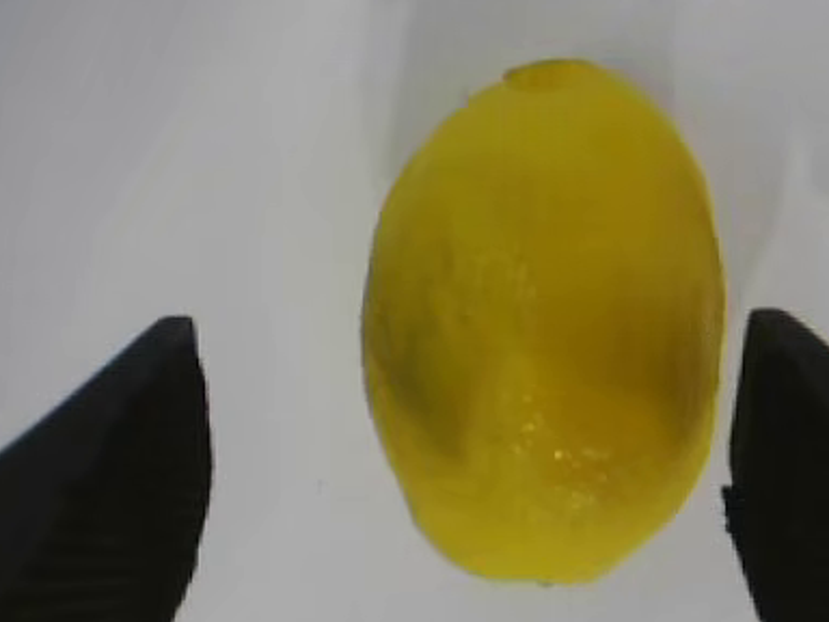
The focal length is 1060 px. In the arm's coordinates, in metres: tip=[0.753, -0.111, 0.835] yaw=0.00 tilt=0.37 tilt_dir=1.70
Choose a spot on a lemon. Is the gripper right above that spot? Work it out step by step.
Lemon: pixel (545, 320)
Where the gripper would land: (463, 386)
Error right in the image ≈ 0.009 m
Error up in the image ≈ 0.009 m
Image right, in the arm's axes = (cos(yaw), sin(yaw)) = (cos(0.00), sin(0.00)) = (1.000, 0.000)
Image up, in the arm's axes = (-sin(yaw), cos(yaw)) = (0.000, 1.000)
Move = error right × image right + error up × image up = 0.009 × (1.000, 0.000) + 0.009 × (0.000, 1.000) = (0.009, 0.009) m
New position = tip + move = (0.753, -0.111) + (0.009, 0.009) = (0.762, -0.102) m
Distance to move = √(0.009² + 0.009²) = 0.013 m
Lined up (within 0.02 m)? 0.013 < 0.02, so yes
